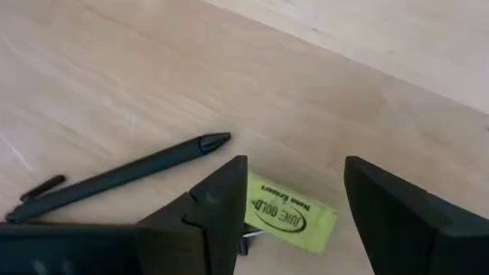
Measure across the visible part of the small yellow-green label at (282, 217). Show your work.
Actual size ~ 2.1 cm
Endpoints: (275, 236), (294, 192)
Size in the image = sqrt((294 - 275)**2 + (236 - 192)**2) = 48 px
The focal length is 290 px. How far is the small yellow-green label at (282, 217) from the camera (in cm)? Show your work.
Depth = focal length * actual size / size in the image = 290 * 2.1 / 48 = 12.7 cm
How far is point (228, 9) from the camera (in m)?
0.137
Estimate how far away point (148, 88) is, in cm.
14.9
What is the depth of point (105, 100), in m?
0.155
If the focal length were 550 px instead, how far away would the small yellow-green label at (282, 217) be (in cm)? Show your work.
Depth = focal length * actual size / size in the image = 550 * 2.1 / 48 = 24.1 cm
